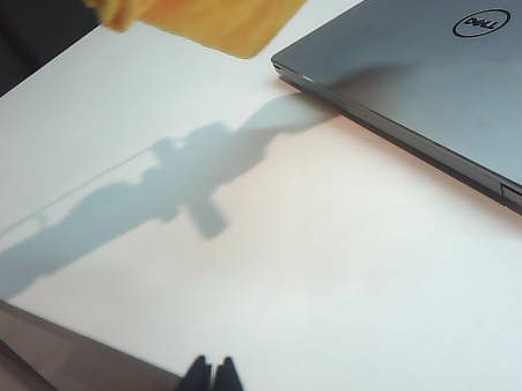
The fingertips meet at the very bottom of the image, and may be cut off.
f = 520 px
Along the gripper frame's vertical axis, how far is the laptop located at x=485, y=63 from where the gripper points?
down: 3.7 cm

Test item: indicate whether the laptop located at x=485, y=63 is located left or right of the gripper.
right

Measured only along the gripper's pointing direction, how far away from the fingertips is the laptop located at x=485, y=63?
around 27.4 cm

